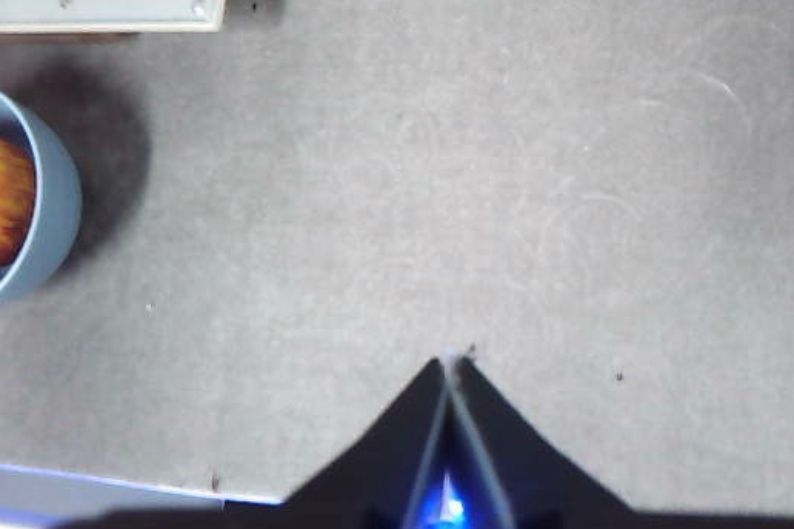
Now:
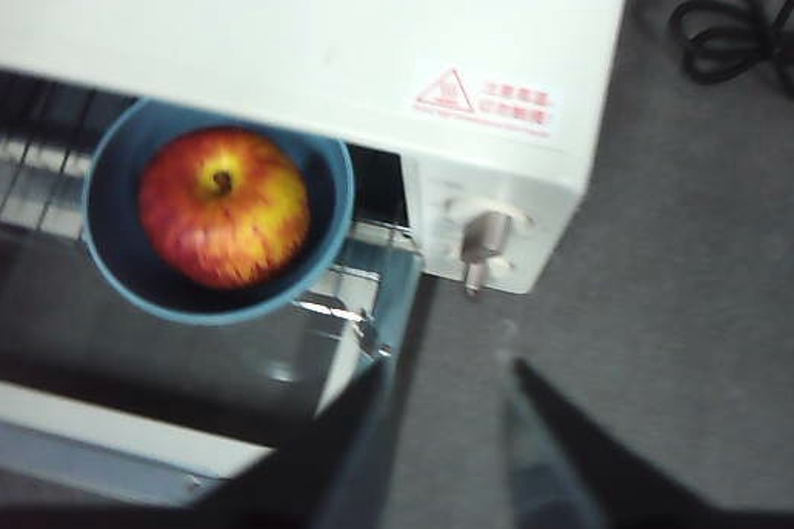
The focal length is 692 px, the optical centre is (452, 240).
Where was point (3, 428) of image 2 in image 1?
out of view
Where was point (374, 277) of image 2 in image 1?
out of view
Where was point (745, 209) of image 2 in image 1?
out of view
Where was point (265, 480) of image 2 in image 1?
on the gripper
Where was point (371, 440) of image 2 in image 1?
on the gripper
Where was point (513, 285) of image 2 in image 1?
out of view
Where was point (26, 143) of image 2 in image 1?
out of view
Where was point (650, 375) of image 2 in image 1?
out of view
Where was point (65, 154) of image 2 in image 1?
out of view
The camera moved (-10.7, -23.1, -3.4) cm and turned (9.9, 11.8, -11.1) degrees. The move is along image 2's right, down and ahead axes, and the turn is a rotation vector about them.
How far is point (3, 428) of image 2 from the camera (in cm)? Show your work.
Match in image 1: out of view, so can't triangulate
Estimated depth ≈ 35.2 cm
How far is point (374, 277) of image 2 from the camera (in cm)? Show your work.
Match in image 1: out of view, so can't triangulate
Estimated depth ≈ 38.7 cm
